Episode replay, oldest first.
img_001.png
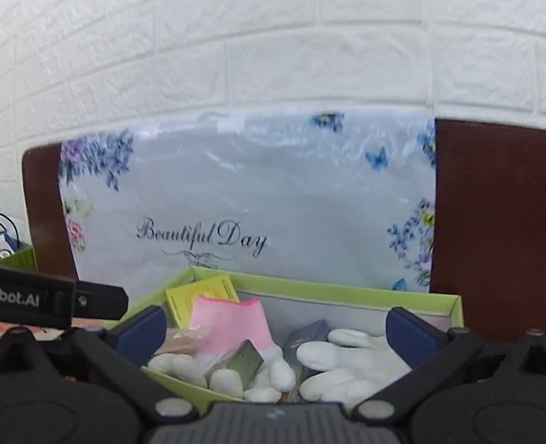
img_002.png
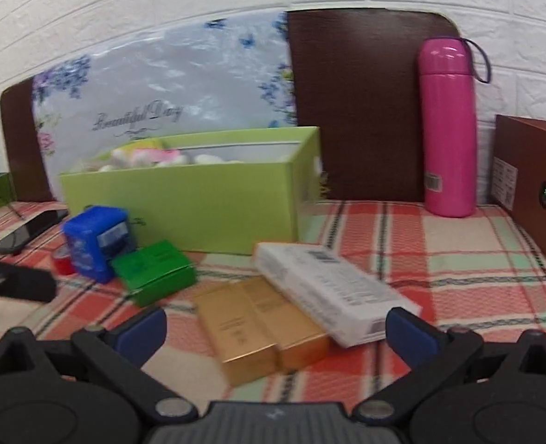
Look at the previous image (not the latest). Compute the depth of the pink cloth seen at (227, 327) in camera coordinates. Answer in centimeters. about 29.3 centimeters
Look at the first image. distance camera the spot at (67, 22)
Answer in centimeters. about 40.8 centimeters
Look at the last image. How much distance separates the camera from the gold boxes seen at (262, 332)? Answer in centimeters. about 19.8 centimeters
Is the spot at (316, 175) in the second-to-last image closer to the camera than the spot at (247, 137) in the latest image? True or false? true
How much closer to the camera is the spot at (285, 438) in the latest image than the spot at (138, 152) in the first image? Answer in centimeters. 32.4 centimeters
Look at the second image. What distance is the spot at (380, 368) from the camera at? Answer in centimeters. about 18.9 centimeters
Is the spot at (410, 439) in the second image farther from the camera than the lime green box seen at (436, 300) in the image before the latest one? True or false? false
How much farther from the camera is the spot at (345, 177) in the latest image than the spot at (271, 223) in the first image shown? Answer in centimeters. 10.2 centimeters
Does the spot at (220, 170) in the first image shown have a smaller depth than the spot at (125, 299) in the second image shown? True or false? false
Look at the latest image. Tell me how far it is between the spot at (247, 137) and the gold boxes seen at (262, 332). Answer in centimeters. about 29.5 centimeters
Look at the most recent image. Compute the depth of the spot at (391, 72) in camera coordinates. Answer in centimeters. about 36.8 centimeters
